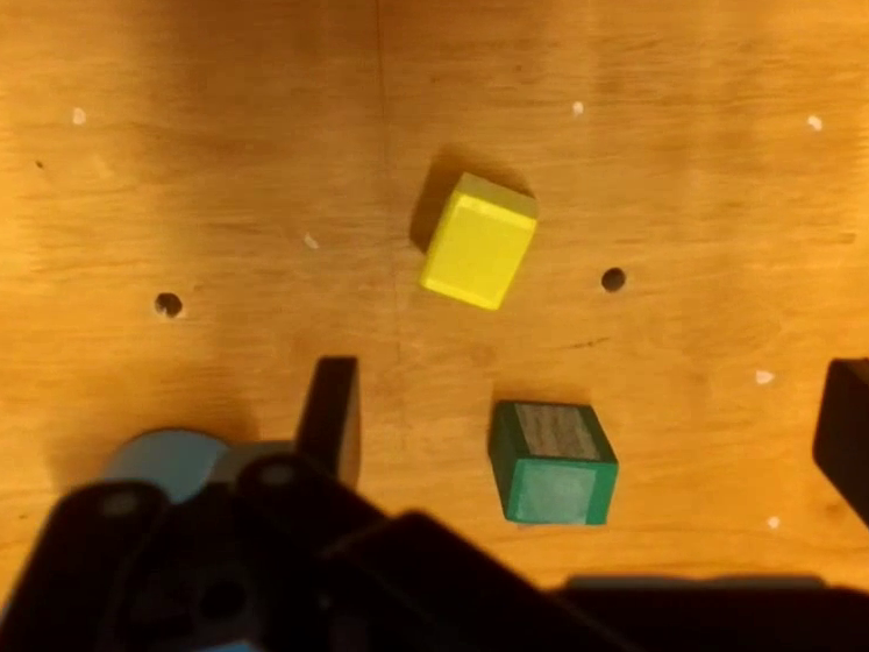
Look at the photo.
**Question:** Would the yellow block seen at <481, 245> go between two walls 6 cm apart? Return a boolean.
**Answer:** True

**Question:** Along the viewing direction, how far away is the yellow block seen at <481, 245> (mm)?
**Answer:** About 263 mm.

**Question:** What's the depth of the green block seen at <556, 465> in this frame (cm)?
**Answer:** About 28.0 cm.

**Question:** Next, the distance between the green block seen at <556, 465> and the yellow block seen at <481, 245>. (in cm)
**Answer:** About 7.7 cm.

